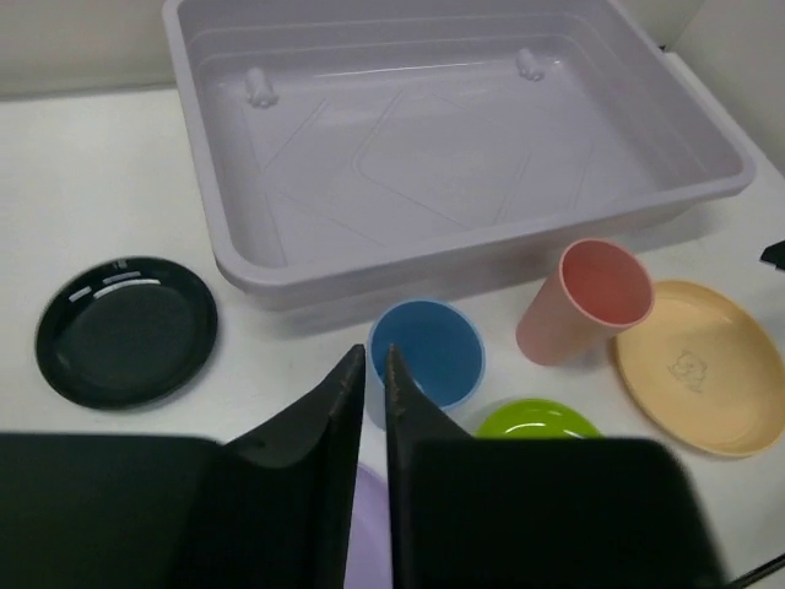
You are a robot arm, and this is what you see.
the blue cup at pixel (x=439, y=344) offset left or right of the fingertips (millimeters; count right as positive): +44
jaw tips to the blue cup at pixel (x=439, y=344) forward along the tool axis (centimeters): 15
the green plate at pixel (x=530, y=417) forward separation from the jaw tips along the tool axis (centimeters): 12
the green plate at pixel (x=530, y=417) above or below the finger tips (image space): below
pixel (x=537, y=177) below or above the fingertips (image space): above
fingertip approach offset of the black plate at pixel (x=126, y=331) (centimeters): 17
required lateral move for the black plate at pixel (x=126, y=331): left
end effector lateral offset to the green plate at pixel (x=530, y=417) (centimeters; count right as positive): +14
